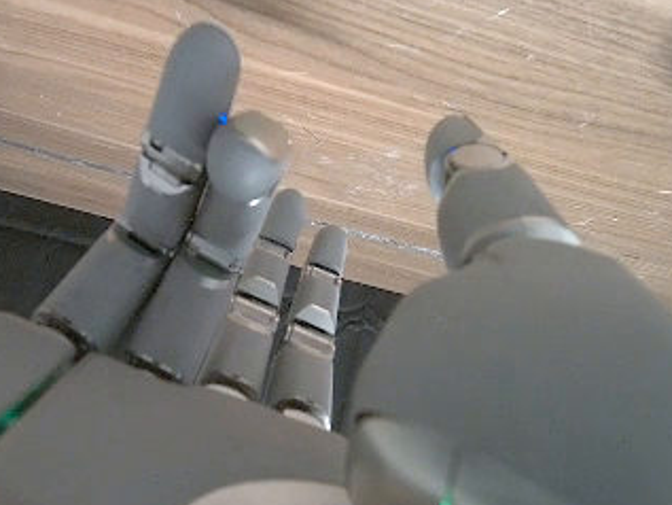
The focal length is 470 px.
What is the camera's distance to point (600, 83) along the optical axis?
9.17 inches

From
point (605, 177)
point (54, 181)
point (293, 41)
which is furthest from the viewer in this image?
point (54, 181)

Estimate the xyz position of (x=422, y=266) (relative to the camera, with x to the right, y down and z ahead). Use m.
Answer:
(0.102, 0.017, 0.600)

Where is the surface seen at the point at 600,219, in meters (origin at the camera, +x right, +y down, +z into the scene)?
(0.187, -0.021, 0.375)

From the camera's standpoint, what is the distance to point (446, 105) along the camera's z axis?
10.46 inches

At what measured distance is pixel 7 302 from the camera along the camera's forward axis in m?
0.644

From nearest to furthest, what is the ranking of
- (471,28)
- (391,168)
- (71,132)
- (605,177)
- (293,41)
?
(471,28) → (293,41) → (605,177) → (391,168) → (71,132)

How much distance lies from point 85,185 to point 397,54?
1.500ft

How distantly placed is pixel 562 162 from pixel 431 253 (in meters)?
0.240

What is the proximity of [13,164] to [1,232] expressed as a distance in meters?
0.195

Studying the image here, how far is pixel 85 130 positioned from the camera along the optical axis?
0.387m

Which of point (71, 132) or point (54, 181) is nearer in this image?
point (71, 132)

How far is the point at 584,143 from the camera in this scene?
0.282 metres

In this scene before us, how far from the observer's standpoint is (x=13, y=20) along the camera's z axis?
0.826 ft

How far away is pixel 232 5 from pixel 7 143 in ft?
1.243

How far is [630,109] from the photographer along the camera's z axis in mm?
246

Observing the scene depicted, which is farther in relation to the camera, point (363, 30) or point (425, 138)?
point (425, 138)

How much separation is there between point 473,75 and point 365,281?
530 mm

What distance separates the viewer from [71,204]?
65.6 centimetres

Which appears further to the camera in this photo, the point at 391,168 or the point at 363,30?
the point at 391,168

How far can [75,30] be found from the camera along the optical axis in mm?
253

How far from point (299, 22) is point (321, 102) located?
0.213 ft

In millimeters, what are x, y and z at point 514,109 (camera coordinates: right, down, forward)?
(88, -67, 260)
